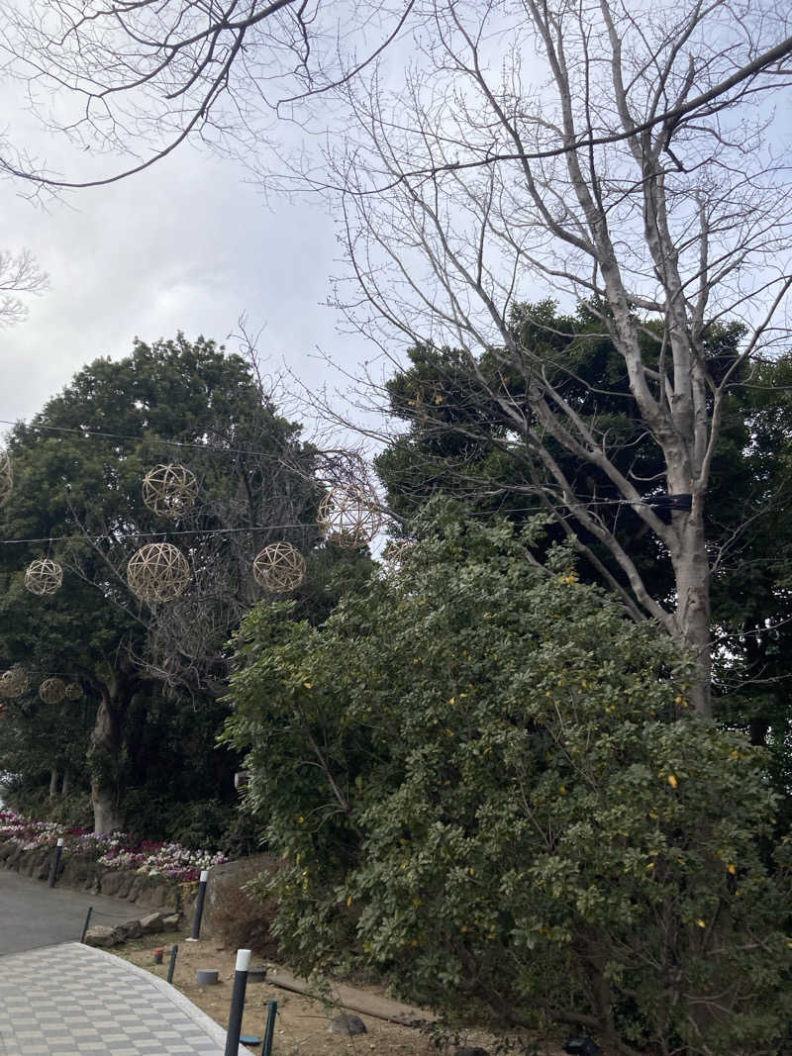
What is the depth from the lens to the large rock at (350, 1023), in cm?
761.3
